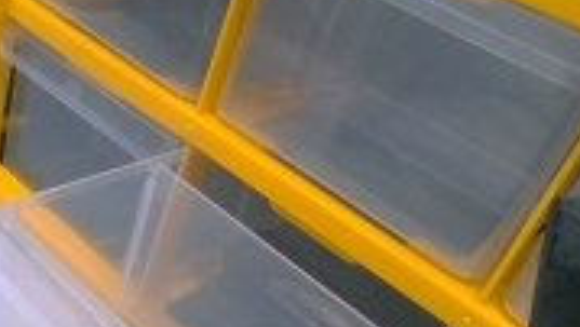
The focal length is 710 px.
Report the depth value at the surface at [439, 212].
around 0.230 meters
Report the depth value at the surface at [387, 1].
around 0.213 meters
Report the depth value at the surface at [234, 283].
around 0.253 meters
